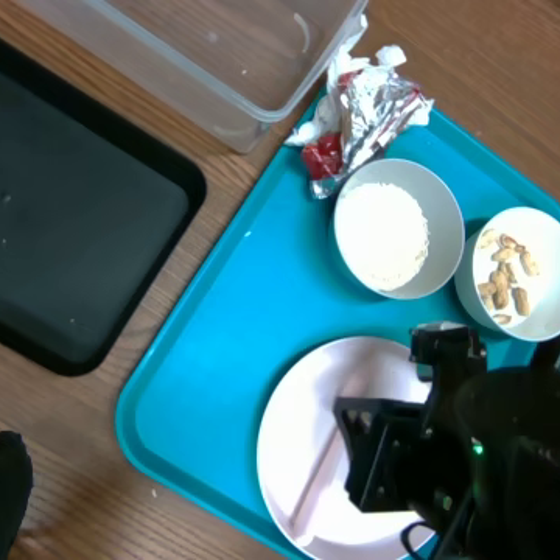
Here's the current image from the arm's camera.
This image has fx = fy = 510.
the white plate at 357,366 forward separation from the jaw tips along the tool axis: 287 millimeters.
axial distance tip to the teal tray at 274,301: 312 millimeters.
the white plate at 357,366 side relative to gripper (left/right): Right.
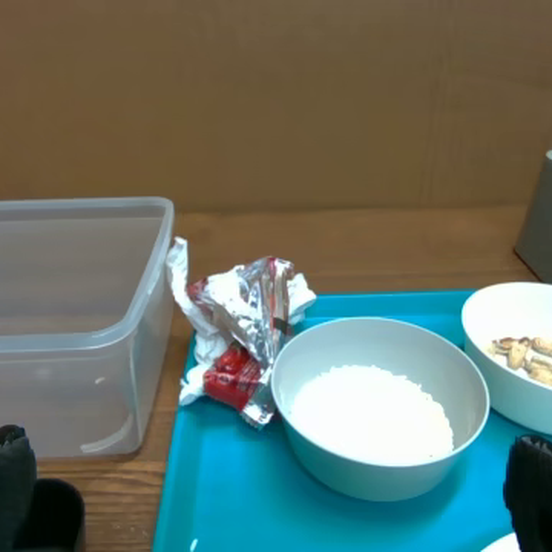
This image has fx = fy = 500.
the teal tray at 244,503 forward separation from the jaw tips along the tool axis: 117 millimeters.
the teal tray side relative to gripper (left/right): Left.
